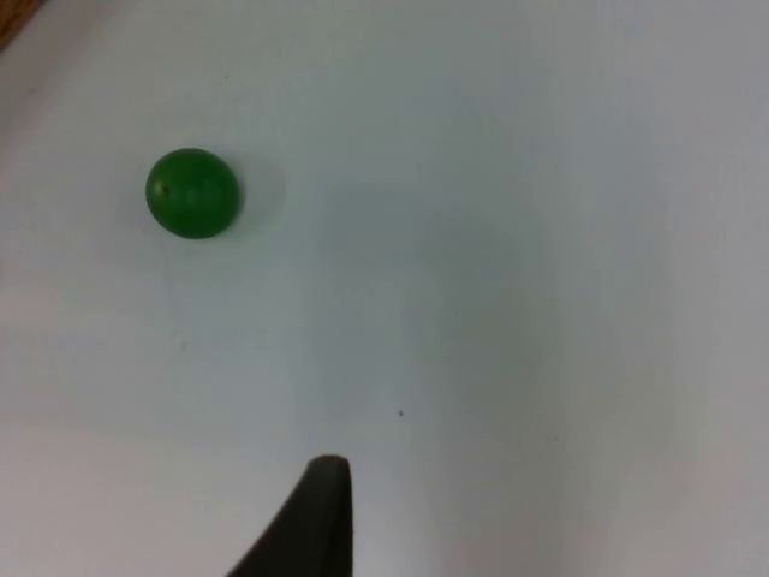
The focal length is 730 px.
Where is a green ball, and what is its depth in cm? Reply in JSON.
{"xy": [194, 192], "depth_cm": 34.9}
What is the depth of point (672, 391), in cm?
35.3
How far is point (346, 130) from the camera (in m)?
0.39
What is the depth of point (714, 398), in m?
0.35
